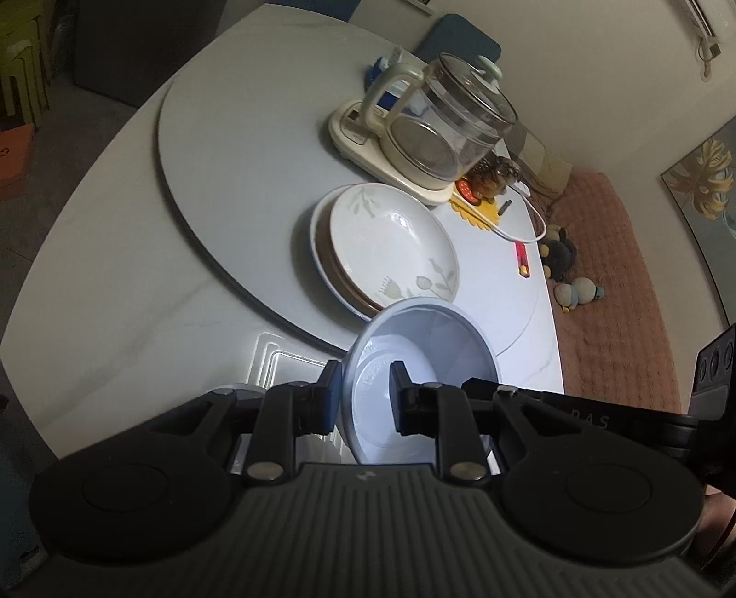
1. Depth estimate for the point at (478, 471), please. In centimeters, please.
6.1 centimeters
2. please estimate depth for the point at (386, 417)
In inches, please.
7.0 inches
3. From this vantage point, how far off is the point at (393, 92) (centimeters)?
60.6 centimeters
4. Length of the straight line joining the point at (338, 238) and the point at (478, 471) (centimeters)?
32.3 centimeters
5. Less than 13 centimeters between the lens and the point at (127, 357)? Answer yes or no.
no
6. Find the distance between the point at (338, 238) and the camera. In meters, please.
0.366 meters
